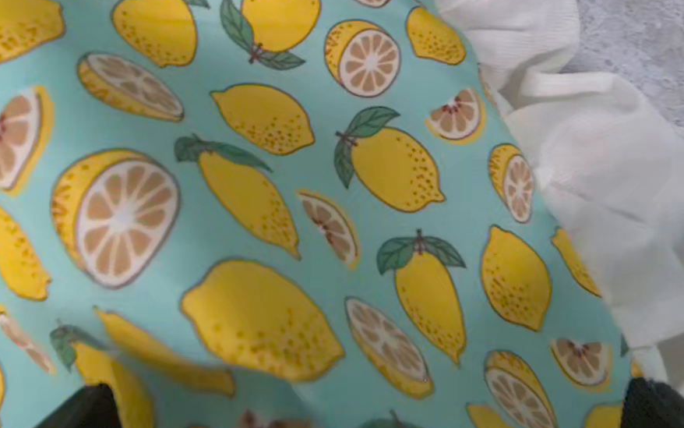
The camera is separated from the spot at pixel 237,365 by eighty-five millimetres.
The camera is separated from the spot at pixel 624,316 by one hundred fifty-eight millimetres.
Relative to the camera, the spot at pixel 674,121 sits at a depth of two hundred millimetres.
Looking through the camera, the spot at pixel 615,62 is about two hundred eight millimetres away.
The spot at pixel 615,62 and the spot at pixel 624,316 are one hundred three millimetres apart.
